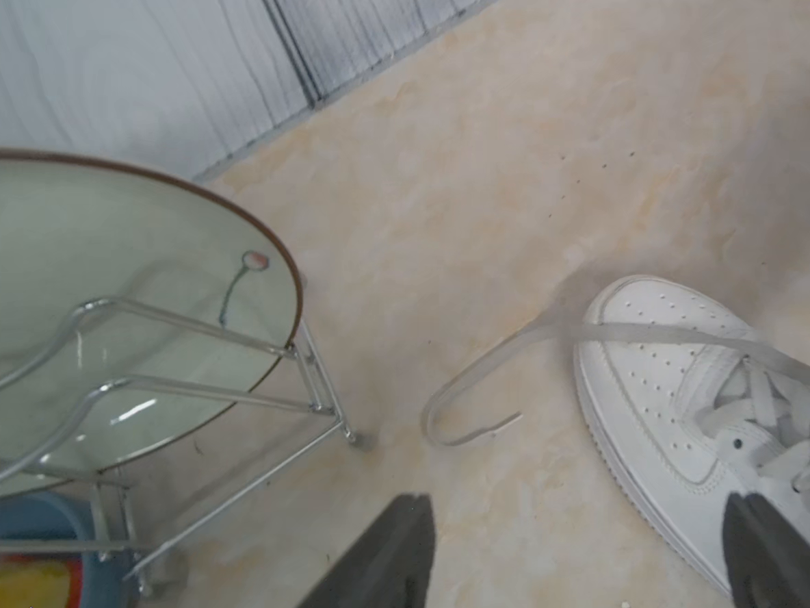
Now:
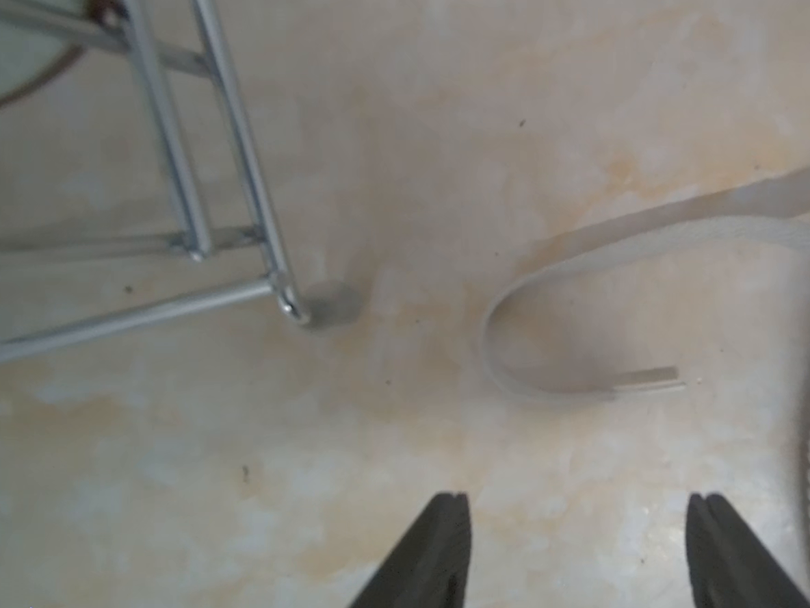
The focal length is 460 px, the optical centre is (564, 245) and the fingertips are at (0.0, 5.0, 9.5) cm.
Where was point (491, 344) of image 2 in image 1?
[435, 436]
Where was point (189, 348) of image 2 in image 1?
[296, 499]
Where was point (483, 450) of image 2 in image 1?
[444, 490]
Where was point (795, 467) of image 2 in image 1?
[587, 435]
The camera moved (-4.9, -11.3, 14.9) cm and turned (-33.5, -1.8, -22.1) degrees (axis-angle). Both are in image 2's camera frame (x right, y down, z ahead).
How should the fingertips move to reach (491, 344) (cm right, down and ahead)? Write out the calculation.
In image 1: (435, 436)
Lens distortion: small, but non-square pixels can throw off triangulation
Depth by eye ≈ 12.0 cm
Right of the camera ≈ -1.9 cm
Down from the camera ≈ 2.4 cm
Offset = (right, down, depth) - fingertips = (-1.9, 2.4, 12.0) - (0.0, 5.0, 9.5) = (-1.9, -2.6, 2.5) cm
Would the fingertips close on that exact spot? no
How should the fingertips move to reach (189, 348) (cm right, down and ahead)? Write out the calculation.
In image 1: (296, 499)
Lens distortion: small, but non-square pixels can throw off triangulation
Depth by eye ≈ 12.1 cm
Right of the camera ≈ -9.9 cm
Down from the camera ≈ 2.5 cm
Offset = (right, down, depth) - fingertips = (-9.9, 2.5, 12.1) - (0.0, 5.0, 9.5) = (-9.9, -2.5, 2.6) cm
Would the fingertips close on that exact spot? no
